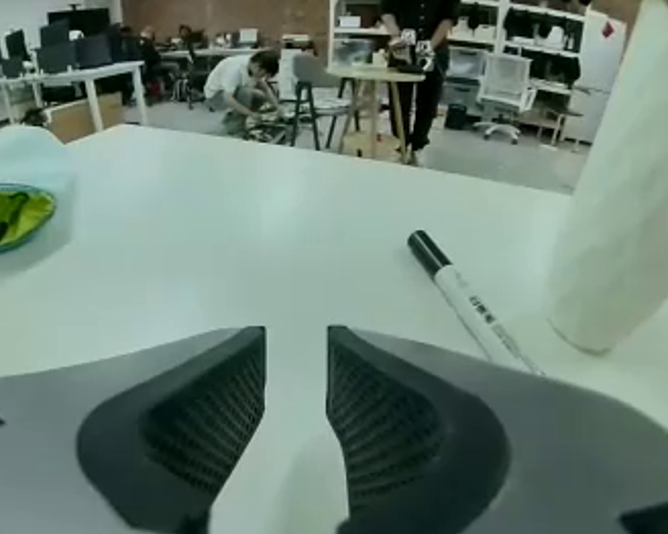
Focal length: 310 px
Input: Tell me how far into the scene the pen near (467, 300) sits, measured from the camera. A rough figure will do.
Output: Approximately 18 centimeters.
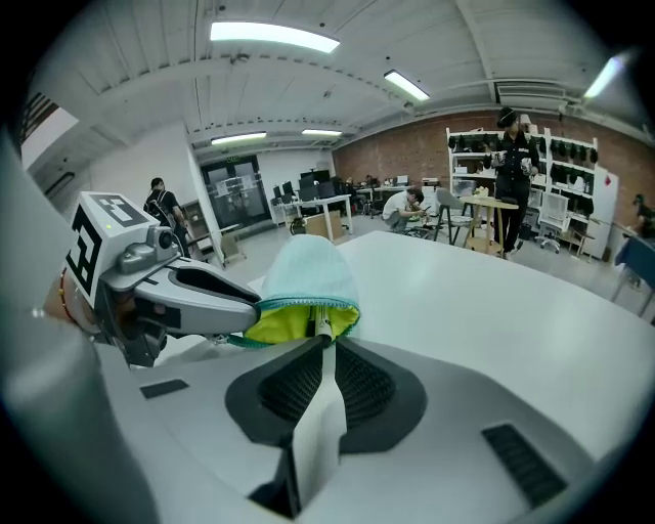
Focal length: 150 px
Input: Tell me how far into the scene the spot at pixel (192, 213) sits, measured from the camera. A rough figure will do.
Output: Approximately 198 centimeters.
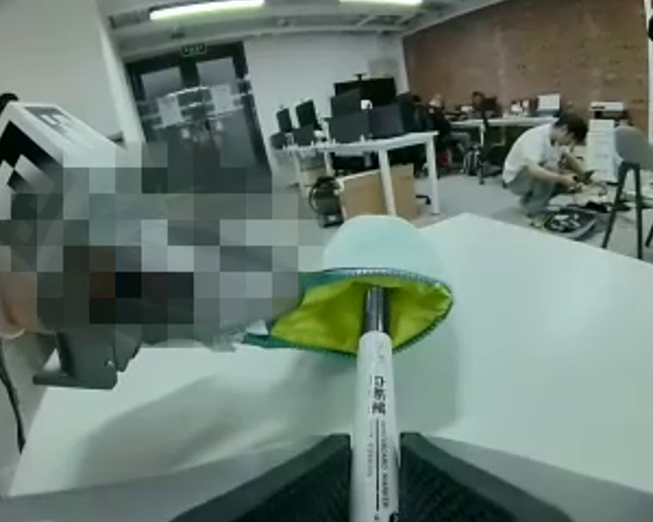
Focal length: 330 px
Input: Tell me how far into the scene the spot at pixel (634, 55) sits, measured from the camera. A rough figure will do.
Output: Approximately 241 centimeters.
